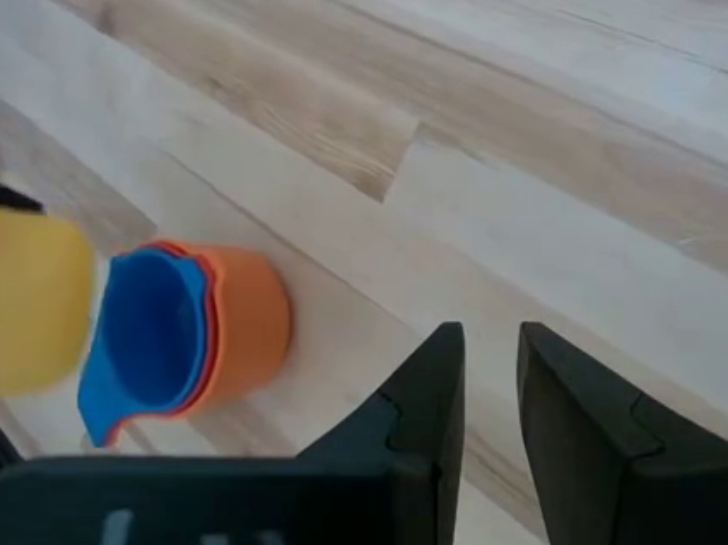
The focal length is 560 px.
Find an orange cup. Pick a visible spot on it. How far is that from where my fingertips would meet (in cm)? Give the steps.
Where the fingertips would meet: pixel (493, 349), depth ≈ 10.9 cm
Orange cup: pixel (252, 298), depth ≈ 27.1 cm
Ahead = object depth - fingertip depth = 27.1 - 10.9 = 16.2 cm
Right of the fingertips ≈ -10.2 cm
Down from the fingertips ≈ 0.3 cm
Total distance = sqrt(ahead^2 + right^2 + down^2) = sqrt(16.2^2 + (-10.2)^2 + 0.3^2) = 19.1 cm
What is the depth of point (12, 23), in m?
0.441
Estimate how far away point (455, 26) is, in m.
0.252
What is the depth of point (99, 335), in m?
0.273
